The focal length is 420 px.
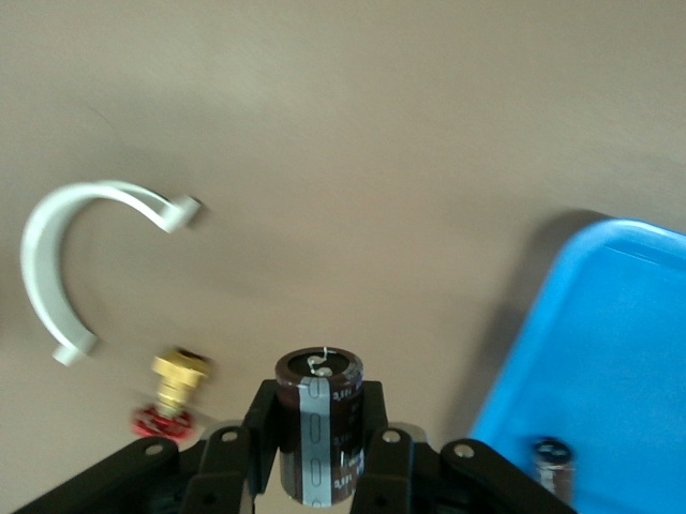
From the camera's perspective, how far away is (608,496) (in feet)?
1.096

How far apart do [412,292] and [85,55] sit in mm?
311

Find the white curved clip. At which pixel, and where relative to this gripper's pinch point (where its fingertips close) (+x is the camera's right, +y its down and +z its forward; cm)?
[43,252], offset (-25.1, -7.0, 19.1)

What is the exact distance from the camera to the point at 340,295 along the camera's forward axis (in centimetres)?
33.1

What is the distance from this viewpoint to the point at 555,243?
29.4 cm

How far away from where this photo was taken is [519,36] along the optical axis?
0.264m

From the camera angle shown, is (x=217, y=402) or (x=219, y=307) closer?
(x=219, y=307)

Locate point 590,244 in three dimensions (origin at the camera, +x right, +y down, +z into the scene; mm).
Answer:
(154, -11, 260)

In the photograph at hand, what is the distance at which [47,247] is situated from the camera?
35.9cm

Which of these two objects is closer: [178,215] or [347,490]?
[347,490]

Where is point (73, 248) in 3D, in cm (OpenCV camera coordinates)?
(-24.0, -1.1, 36.3)

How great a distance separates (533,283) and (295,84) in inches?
8.85

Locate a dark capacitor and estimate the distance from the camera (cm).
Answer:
(318,392), 12.8 cm

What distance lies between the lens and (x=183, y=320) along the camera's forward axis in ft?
1.188

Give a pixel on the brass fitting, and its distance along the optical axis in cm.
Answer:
(176, 374), 34.8 cm

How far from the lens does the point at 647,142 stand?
0.268 m

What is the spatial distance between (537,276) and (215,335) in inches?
10.43

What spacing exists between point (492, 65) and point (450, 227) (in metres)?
0.111

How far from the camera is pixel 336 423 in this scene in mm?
131

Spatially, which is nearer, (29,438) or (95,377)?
(95,377)
